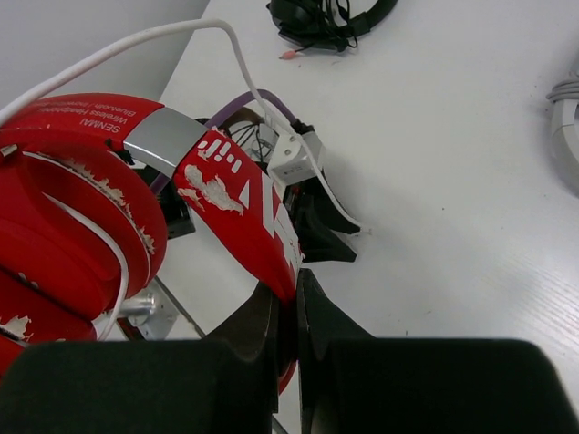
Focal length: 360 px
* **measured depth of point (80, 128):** 9.1 centimetres
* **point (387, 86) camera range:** 48.0 centimetres
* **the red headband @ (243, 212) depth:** 9.7 centimetres
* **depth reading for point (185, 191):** 9.2 centimetres
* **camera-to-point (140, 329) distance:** 63.2 centimetres
